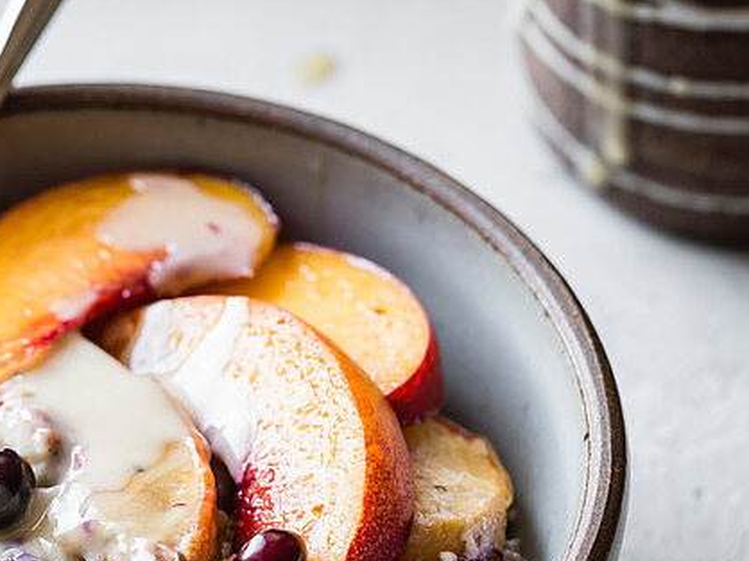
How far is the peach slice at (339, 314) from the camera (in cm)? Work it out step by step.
Edges: (256, 272), (443, 403)
Real size ~ 3.4 cm
Apparent size = sqrt((443 - 256)**2 + (403 - 272)**2) = 228 px
Focal length ~ 4050 px
Depth = focal length * real size / apparent size = 4050 * 3.4 / 228 = 60.4 cm
